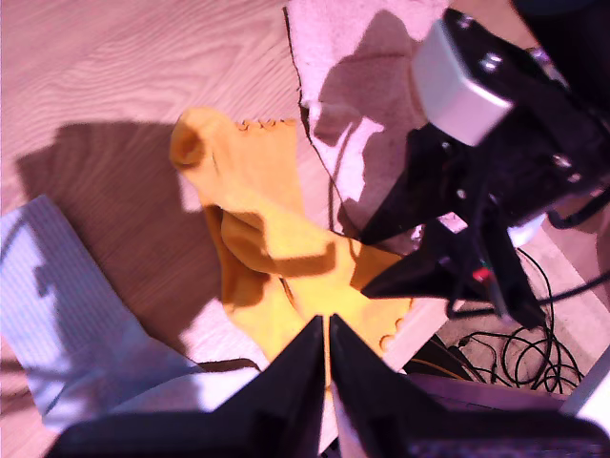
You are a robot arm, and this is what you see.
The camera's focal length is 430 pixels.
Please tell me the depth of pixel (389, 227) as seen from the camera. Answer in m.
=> Around 0.306m.
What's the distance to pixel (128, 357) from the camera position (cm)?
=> Around 28.6cm.
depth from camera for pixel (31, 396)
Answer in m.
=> Around 0.274m.
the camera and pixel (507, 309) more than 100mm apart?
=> Yes.
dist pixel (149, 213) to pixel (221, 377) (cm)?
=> Around 12.5cm.
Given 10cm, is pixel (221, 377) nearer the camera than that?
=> No.
